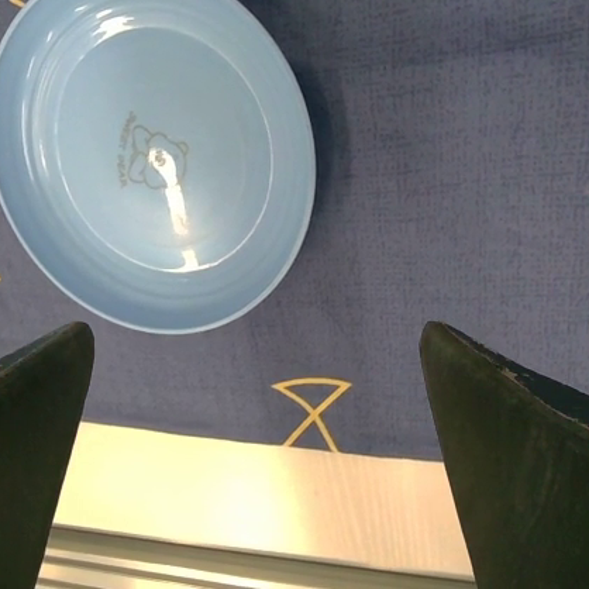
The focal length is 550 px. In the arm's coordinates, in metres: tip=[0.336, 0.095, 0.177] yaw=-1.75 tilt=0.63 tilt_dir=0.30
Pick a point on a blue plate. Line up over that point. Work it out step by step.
Blue plate: pixel (151, 155)
Where the gripper would land: (354, 205)
Gap right in the picture ≈ -0.117 m
Gap up in the picture ≈ 0.019 m
Picture right, in the arm's axes = (cos(yaw), sin(yaw)) = (cos(-1.75), sin(-1.75)) = (-0.178, -0.984)
Picture up, in the arm's axes = (-sin(yaw), cos(yaw)) = (0.984, -0.178)
Move = gap right × picture right + gap up × picture up = -0.117 × (-0.178, -0.984) + 0.019 × (0.984, -0.178) = (0.040, 0.112) m
New position = tip + move = (0.336, 0.095) + (0.040, 0.112) = (0.376, 0.207) m
Distance to move = √(0.040² + 0.112²) = 0.119 m
Lined up already (within 0.02 m)? 0.119 ≥ 0.02, so no
